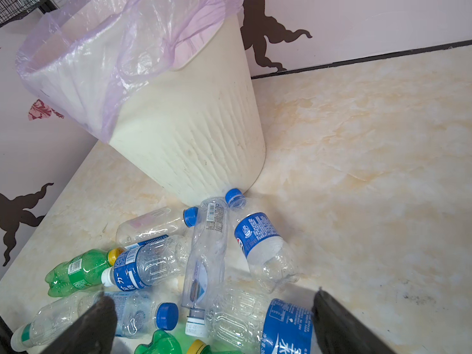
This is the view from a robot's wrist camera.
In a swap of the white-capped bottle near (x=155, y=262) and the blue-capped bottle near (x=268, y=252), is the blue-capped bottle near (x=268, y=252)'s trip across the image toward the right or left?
Left
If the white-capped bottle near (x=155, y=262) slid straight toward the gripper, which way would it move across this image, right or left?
Right
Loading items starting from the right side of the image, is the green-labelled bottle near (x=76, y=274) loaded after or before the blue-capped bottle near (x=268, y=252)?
After
